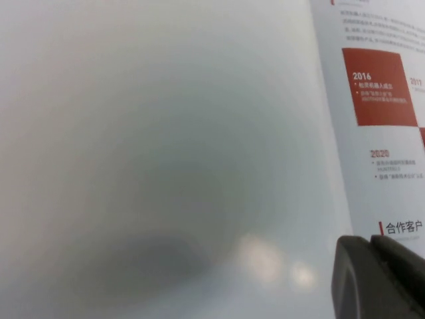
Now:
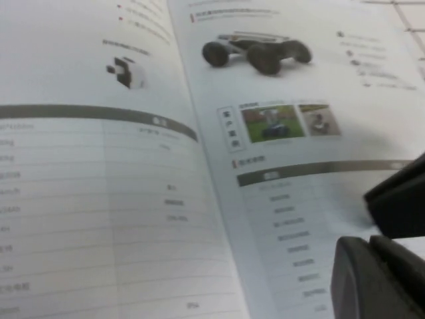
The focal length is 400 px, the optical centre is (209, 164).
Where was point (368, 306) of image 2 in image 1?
on the gripper
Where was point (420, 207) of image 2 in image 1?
out of view
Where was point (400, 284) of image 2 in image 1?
on the gripper
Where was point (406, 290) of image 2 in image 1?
on the gripper
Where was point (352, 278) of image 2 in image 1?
on the gripper
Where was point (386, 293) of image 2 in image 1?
on the gripper
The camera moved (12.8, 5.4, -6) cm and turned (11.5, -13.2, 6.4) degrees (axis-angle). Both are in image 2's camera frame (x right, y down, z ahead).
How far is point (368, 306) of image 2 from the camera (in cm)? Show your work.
Same point in image 1: it moves with the camera, so can't triangulate
Estimated depth: about 7.6 cm
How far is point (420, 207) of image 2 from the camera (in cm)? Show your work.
Same point in image 1: out of view, so can't triangulate
Estimated depth: about 21.4 cm
